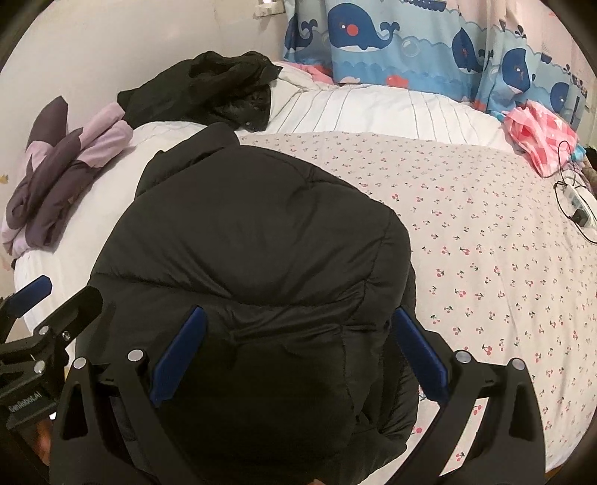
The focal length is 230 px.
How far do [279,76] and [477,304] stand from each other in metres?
0.91

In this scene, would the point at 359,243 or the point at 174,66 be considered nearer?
the point at 359,243

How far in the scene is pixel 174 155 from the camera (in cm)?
21.6

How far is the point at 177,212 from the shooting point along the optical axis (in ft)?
0.51

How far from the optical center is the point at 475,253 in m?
0.28

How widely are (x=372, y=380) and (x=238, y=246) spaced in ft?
0.40

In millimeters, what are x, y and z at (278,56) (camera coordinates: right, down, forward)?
(-100, -955, 869)

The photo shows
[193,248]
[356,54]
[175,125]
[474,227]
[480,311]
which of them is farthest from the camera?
[356,54]

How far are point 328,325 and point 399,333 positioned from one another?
0.143 feet

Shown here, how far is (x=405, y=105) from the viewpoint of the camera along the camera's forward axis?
0.63 metres

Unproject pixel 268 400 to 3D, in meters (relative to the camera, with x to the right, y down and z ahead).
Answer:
(-0.017, 0.084, 0.104)

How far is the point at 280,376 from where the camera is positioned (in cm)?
11.2

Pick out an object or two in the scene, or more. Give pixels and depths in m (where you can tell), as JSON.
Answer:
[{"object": "bed", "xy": [504, 261]}, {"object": "black puffer jacket", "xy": [254, 254], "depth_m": 0.137}, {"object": "power strip", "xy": [577, 203]}]

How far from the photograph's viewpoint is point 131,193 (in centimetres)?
34.6

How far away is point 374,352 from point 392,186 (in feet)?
1.14

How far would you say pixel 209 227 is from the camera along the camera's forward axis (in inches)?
5.69

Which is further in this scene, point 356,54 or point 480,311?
point 356,54

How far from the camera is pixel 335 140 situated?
1.791ft
